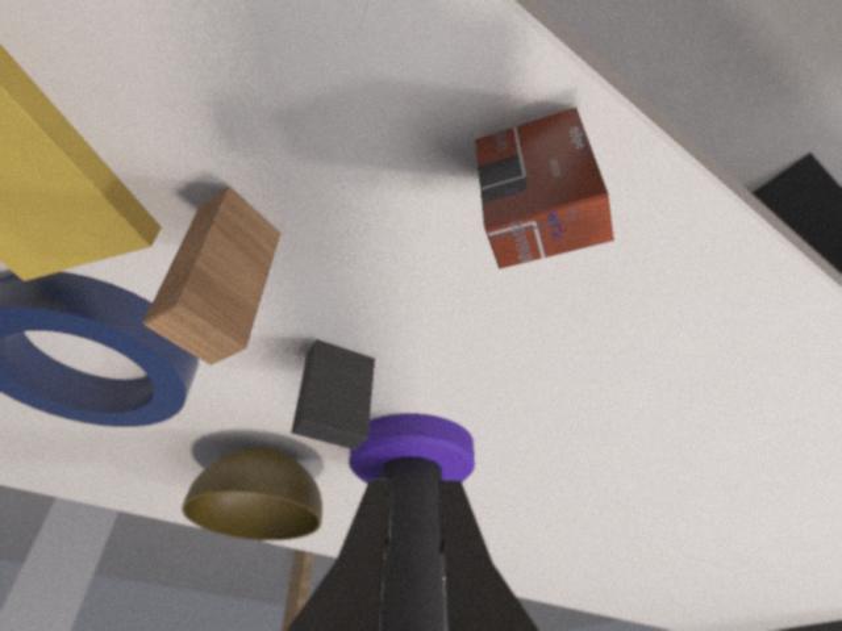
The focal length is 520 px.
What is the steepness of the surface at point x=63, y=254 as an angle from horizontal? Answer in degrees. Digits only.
0
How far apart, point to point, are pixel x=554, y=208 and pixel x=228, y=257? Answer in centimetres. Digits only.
12.0
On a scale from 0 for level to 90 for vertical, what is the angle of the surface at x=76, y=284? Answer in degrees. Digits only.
90
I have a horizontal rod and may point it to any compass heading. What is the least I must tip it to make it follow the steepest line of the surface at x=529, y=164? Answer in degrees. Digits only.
90
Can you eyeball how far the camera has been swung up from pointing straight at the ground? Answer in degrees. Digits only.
49
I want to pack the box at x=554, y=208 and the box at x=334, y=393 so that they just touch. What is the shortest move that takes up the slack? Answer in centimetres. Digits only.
13.1
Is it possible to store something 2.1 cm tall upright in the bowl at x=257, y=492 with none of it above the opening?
Yes.
